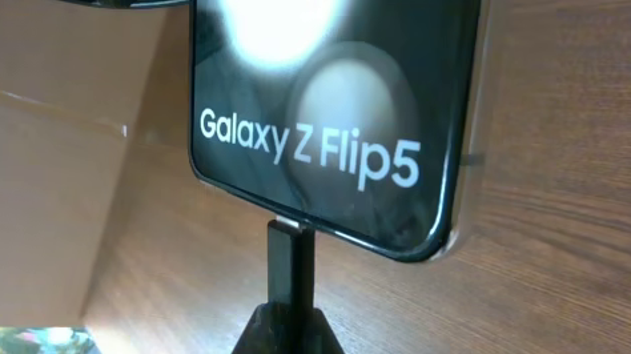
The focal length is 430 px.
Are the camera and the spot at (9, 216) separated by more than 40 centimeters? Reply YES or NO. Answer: YES
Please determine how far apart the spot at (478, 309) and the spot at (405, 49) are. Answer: 28.5 centimeters
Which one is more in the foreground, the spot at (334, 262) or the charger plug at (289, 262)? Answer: the charger plug at (289, 262)
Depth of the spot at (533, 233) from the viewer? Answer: 29.3 centimeters
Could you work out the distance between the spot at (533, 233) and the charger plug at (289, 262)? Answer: 24.7 centimeters
